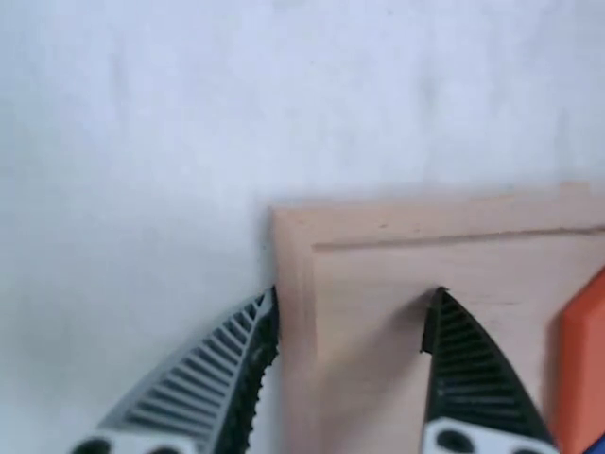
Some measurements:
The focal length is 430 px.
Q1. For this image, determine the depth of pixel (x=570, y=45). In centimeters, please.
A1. 10.9

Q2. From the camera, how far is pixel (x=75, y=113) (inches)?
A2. 4.1

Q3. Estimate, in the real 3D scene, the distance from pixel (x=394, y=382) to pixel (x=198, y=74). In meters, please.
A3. 0.104

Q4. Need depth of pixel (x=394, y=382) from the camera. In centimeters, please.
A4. 13.1

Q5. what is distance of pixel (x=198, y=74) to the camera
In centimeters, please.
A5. 10.4

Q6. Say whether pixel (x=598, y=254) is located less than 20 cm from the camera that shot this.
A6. yes

